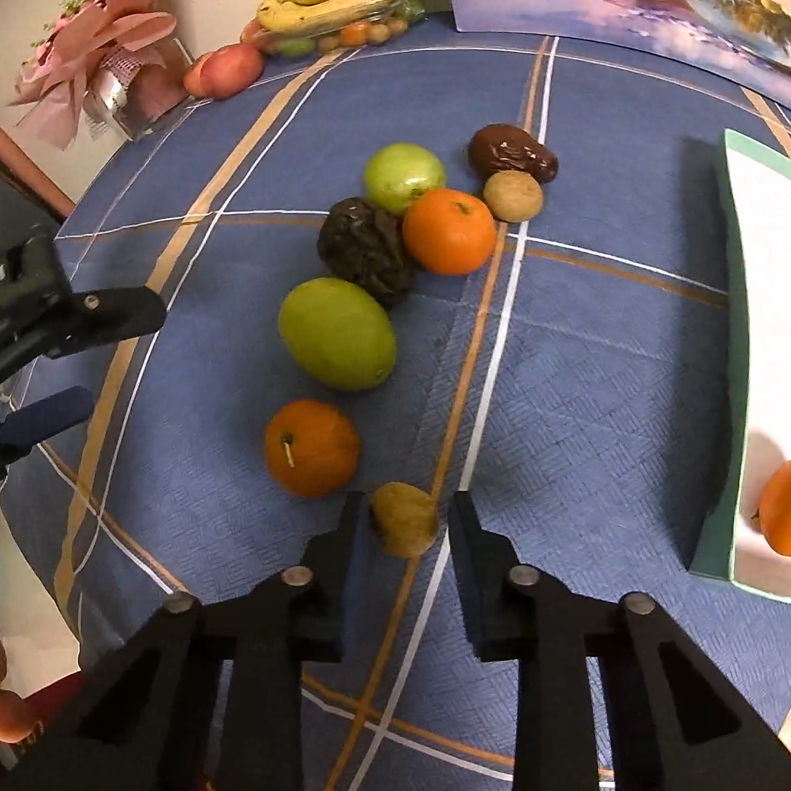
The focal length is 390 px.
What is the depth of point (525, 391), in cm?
14.1
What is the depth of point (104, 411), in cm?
20.4
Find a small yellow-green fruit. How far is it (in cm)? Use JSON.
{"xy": [404, 512], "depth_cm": 12.0}
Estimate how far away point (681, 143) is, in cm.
15.2
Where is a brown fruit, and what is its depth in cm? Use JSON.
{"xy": [513, 195], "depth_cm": 14.8}
